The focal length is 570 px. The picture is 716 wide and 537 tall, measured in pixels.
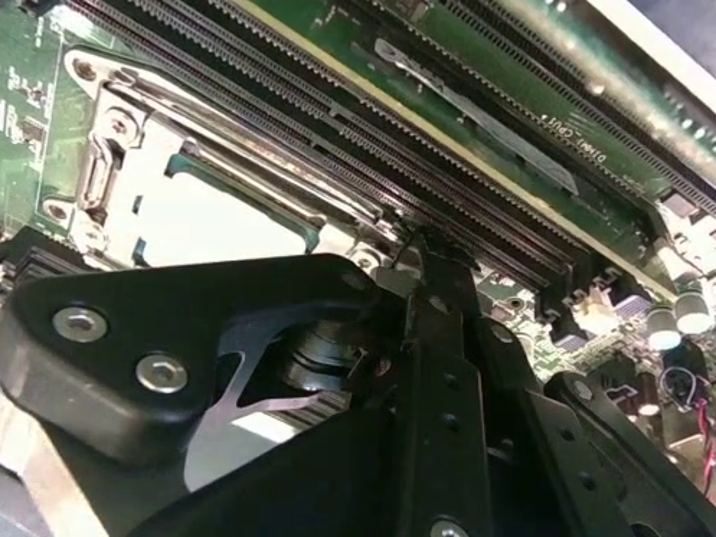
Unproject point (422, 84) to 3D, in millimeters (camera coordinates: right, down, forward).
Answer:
(12, -33, 102)

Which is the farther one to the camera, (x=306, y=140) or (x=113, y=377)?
(x=306, y=140)

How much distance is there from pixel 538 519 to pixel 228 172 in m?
0.109

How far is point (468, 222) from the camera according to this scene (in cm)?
14.6

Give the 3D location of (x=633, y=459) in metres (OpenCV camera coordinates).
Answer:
(0.048, 0.034, 0.096)

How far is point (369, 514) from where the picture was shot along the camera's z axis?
2.67 inches

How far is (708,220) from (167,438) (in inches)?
4.90

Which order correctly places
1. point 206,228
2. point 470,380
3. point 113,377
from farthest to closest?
point 206,228 > point 470,380 > point 113,377

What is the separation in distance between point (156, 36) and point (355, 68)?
0.060m

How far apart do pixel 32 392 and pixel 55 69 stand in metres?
0.103

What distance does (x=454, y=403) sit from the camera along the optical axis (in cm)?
8.4

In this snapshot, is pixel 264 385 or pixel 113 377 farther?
pixel 264 385

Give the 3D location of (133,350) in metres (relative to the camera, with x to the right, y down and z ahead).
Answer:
(-0.028, 0.010, 0.073)

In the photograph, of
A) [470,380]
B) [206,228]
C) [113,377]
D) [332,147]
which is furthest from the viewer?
[206,228]

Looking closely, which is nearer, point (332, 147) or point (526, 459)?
point (526, 459)

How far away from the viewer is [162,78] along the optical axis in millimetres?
136

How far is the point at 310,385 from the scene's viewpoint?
0.110 meters

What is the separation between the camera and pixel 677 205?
0.419 feet

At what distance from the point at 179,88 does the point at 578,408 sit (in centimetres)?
11.2

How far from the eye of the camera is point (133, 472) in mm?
69

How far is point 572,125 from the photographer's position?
12.3 cm

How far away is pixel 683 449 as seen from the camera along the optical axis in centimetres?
16.8
